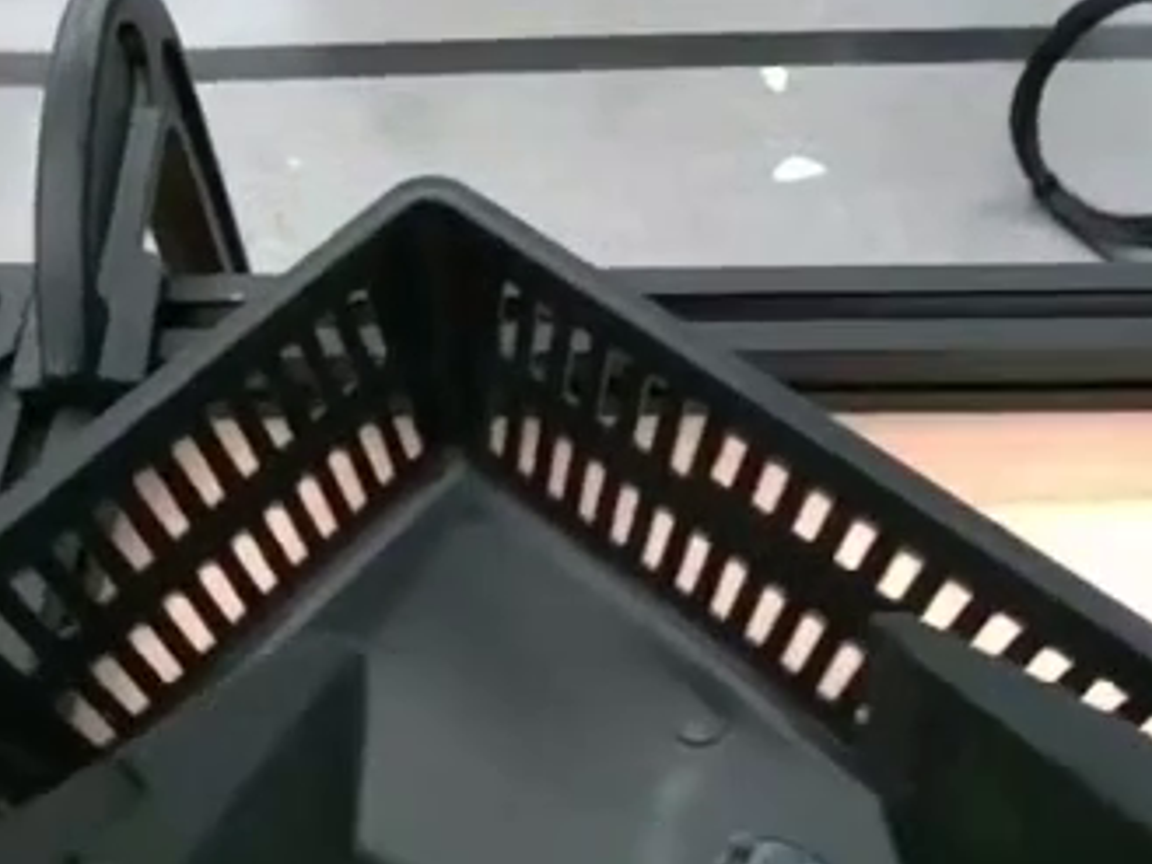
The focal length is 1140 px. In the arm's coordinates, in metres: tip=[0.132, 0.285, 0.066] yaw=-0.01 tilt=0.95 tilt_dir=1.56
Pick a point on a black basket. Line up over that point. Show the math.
Black basket: at (446, 466)
Spot straight below the gripper: (578, 853)
Gap right in the image ≈ -0.021 m
Gap up in the image ≈ 0.065 m
Image right, in the arm's axes = (cos(yaw), sin(yaw)) = (cos(-0.01), sin(-0.01)) = (1.000, -0.010)
Image up, in the arm's axes = (-sin(yaw), cos(yaw)) = (0.010, 1.000)
Move = gap right × image right + gap up × image up = -0.021 × (1.000, -0.010) + 0.065 × (0.010, 1.000) = (-0.020, 0.065) m
Goal = tip + move = (0.132, 0.285) + (-0.020, 0.065) = (0.112, 0.350) m
Length of the move = √((-0.020)² + 0.065²) = 0.068 m
Already lined up (within 0.02 m)? 0.068 ≥ 0.02, so no
